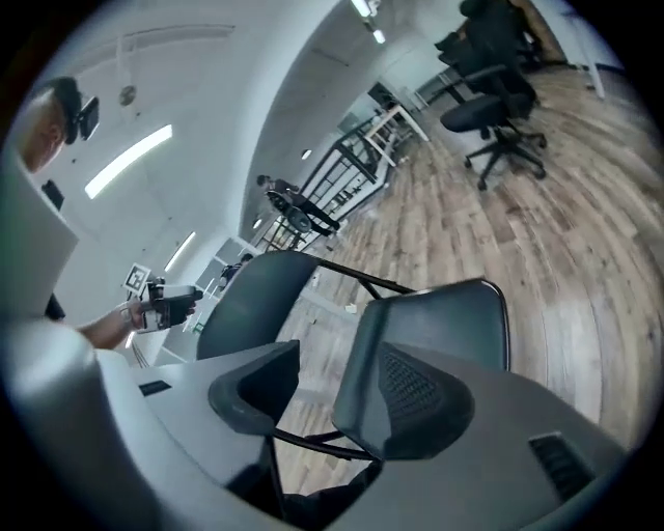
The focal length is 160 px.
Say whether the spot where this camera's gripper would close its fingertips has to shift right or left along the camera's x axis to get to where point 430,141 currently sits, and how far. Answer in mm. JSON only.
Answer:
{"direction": "right", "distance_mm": 1479}

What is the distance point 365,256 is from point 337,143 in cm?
182.5

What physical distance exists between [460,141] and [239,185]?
4.084 m

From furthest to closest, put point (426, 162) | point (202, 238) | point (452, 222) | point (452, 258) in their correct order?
point (202, 238)
point (426, 162)
point (452, 222)
point (452, 258)

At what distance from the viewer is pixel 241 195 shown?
3.284 metres

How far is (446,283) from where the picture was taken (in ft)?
2.306

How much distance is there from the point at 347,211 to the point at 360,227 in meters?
1.030

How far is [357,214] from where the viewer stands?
2.458 meters

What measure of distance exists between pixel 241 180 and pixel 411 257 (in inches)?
146.38

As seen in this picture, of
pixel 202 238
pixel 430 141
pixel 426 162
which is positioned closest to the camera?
pixel 426 162

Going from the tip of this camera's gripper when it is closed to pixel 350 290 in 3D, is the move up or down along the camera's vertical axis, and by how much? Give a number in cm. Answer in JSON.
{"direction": "down", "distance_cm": 16.8}

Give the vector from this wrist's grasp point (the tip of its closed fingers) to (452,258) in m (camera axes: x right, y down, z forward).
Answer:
(0.657, -0.095, 0.636)

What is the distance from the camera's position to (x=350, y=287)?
1416 millimetres

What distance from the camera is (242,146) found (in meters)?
2.246

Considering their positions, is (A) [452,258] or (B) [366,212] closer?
(A) [452,258]

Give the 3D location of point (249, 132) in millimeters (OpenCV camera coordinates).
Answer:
(-1452, -2289, 1983)

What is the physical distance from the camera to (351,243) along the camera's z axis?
1.995 metres

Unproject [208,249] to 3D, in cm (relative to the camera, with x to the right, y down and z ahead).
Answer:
(-377.9, -50.4, 391.3)

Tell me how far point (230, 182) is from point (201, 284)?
2.948 metres

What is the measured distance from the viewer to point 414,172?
1.665m

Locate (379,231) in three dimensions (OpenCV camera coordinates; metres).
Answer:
(0.461, -0.359, 1.571)

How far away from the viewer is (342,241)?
2.275m

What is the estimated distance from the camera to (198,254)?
12.200 feet

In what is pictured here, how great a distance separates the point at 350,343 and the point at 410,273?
62.7 centimetres

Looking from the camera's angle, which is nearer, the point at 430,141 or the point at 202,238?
the point at 430,141

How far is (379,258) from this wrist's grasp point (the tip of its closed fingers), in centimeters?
126.6

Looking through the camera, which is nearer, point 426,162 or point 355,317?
point 355,317
